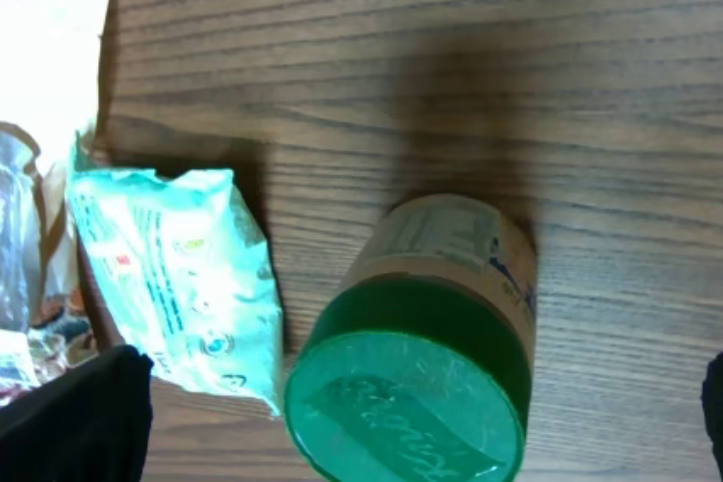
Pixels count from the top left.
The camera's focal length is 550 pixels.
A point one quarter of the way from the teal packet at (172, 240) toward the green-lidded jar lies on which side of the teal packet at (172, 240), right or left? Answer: Right
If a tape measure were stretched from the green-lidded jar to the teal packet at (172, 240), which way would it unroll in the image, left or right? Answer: Left
